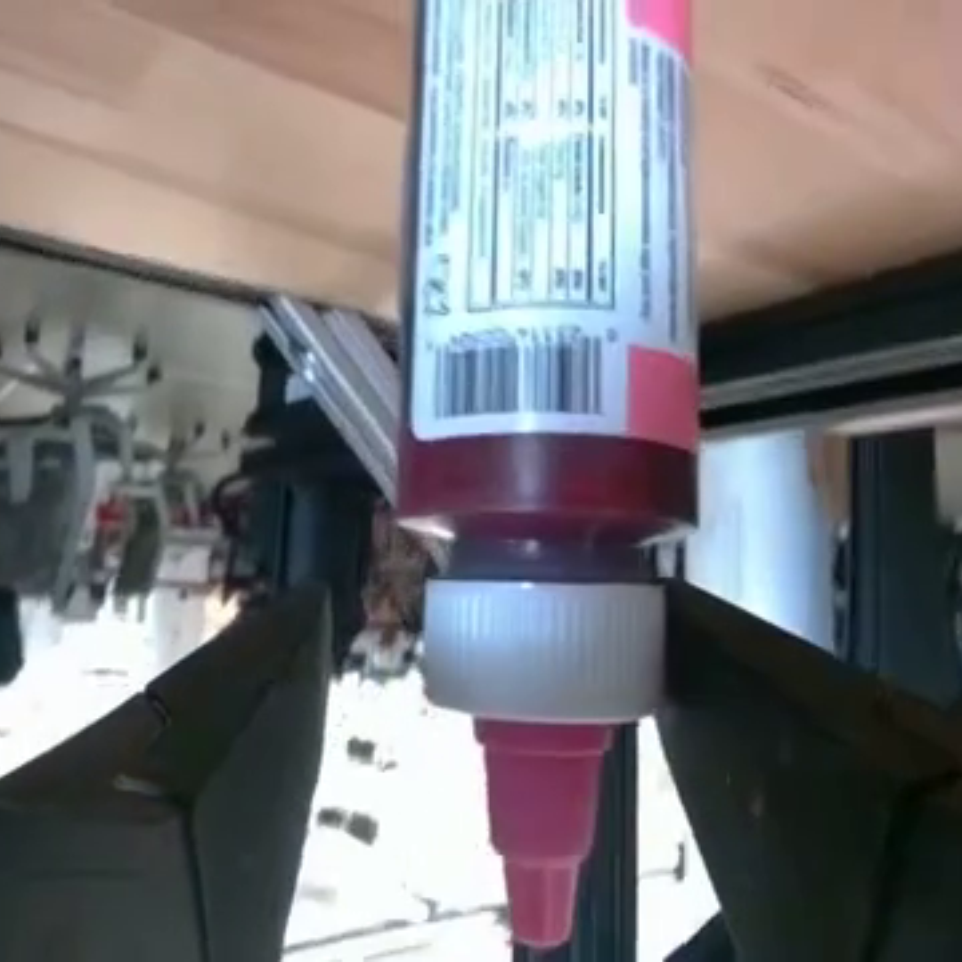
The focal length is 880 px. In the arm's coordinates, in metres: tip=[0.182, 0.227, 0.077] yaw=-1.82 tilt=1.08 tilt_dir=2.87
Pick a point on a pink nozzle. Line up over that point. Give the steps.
Pink nozzle: pixel (535, 803)
Going straight down, the gripper lands at: (527, 3)
Error right in the image ~ 0.002 m
Error up in the image ~ 0.017 m (measured parallel to the ground, though from here the point appears below the landing spot)
Image right, in the arm's axes = (cos(yaw), sin(yaw)) = (cos(-1.82), sin(-1.82)) = (-0.247, -0.969)
Image up, in the arm's axes = (-sin(yaw), cos(yaw)) = (0.969, -0.247)
Move = error right * image right + error up * image up = 0.002 * (-0.247, -0.969) + 0.017 * (0.969, -0.247) = (0.016, -0.006) m
New position = tip + move = (0.182, 0.227) + (0.016, -0.006) = (0.198, 0.221) m
Distance to move = sqrt(0.016**2 + (-0.006)**2) = 0.017 m
Already lined up (within 0.02 m)? 0.017 < 0.02, so yes
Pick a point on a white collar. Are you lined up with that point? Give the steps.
White collar: pixel (541, 639)
Going straight down, the gripper lands at: (527, 3)
Error right in the image ~ 0.002 m
Error up in the image ~ 0.021 m (measured parallel to the ground, though from here the point appears below the landing spot)
Image right, in the arm's axes = (cos(yaw), sin(yaw)) = (cos(-1.82), sin(-1.82)) = (-0.247, -0.969)
Image up, in the arm's axes = (-sin(yaw), cos(yaw)) = (0.969, -0.247)
Move = error right * image right + error up * image up = 0.002 * (-0.247, -0.969) + 0.021 * (0.969, -0.247) = (0.020, -0.007) m
New position = tip + move = (0.182, 0.227) + (0.020, -0.007) = (0.202, 0.220) m
Distance to move = sqrt(0.020**2 + (-0.007)**2) = 0.021 m
Lined up (within 0.02 m)? 0.021 >= 0.02, so no
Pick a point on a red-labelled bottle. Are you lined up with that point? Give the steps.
Red-labelled bottle: pixel (541, 322)
Going straight down, the gripper lands at: (527, 3)
Error right in the image ~ 0.000 m
Error up in the image ~ 0.026 m (measured parallel to the ground, though from here the point appears below the landing spot)
Image right, in the arm's axes = (cos(yaw), sin(yaw)) = (cos(-1.82), sin(-1.82)) = (-0.247, -0.969)
Image up, in the arm's axes = (-sin(yaw), cos(yaw)) = (0.969, -0.247)
Move = error right * image right + error up * image up = 0.000 * (-0.247, -0.969) + 0.026 * (0.969, -0.247) = (0.025, -0.006) m
New position = tip + move = (0.182, 0.227) + (0.025, -0.006) = (0.207, 0.221) m
Distance to move = sqrt(0.025**2 + (-0.006)**2) = 0.026 m
Lined up (within 0.02 m)? 0.026 >= 0.02, so no
